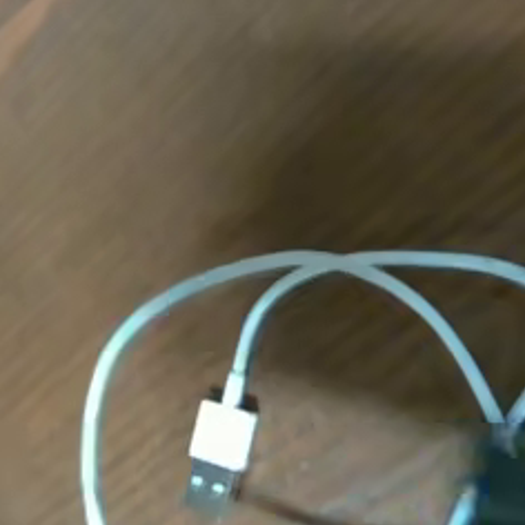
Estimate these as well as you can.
| the small plug near (221,441) tip-to-tip length | 2.7 cm |
| the small plug near (221,441) est. width | 1.5 cm |
